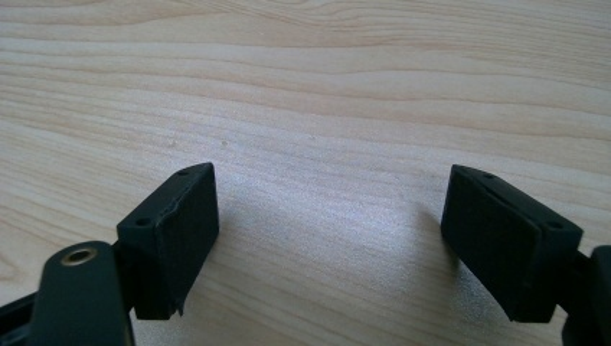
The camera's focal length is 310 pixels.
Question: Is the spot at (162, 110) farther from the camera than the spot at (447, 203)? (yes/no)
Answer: yes

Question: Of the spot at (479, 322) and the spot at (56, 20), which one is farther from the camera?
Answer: the spot at (56, 20)

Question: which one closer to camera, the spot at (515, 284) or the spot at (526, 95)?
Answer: the spot at (515, 284)

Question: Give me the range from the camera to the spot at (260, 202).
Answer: about 10.8 centimetres

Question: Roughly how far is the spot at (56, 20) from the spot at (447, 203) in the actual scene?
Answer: about 19.1 centimetres

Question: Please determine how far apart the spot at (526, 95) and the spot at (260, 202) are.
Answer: about 11.8 centimetres

